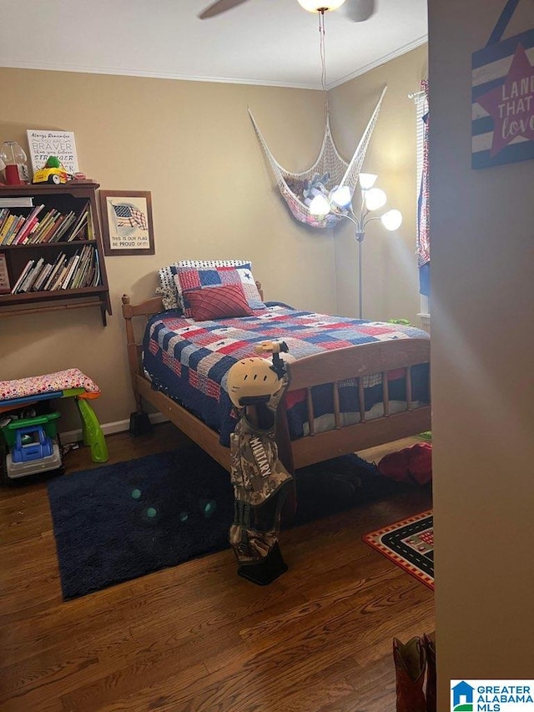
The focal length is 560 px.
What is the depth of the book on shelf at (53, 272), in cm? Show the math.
Opposite edges: (61, 253), (53, 290)
Physical size ≈ 24.0 cm
Size in the image = √((61 − 53)² + (290 − 253)²) = 38 px
Distance from the camera = focal length × physical size / size in the image = 560 × 24.0 / 38 = 353.7 cm
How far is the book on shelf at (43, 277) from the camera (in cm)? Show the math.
Opposite edges: (42, 259), (34, 290)
Physical size ≈ 20.0 cm
Size in the image = √((42 − 34)² + (290 − 259)²) = 32 px
Distance from the camera = focal length × physical size / size in the image = 560 × 20.0 / 32 = 350.0 cm
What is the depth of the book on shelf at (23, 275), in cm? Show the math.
Opposite edges: (34, 260), (15, 294)
Physical size ≈ 24.0 cm
Size in the image = √((34 − 15)² + (294 − 260)²) = 39 px
Distance from the camera = focal length × physical size / size in the image = 560 × 24.0 / 39 = 344.6 cm
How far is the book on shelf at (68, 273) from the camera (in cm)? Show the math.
Opposite edges: (64, 253), (64, 290)
Physical size ≈ 23.4 cm
Size in the image = 290 − 253 = 37 px
Distance from the camera = focal length × physical size / size in the image = 560 × 23.4 / 37 = 354.2 cm
